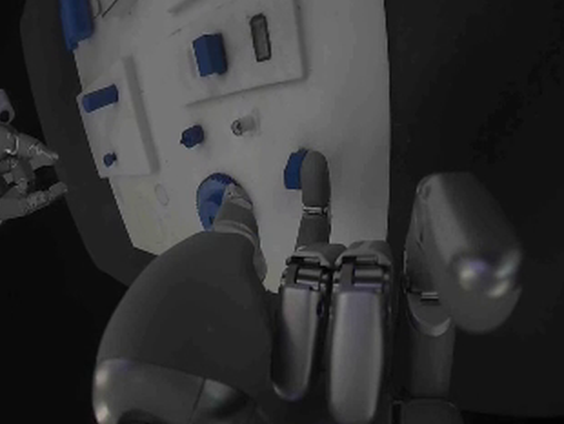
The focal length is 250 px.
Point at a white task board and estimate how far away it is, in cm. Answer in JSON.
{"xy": [275, 0], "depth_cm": 12.9}
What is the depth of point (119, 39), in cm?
21.9
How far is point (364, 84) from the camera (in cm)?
13.3
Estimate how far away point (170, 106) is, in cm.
22.2
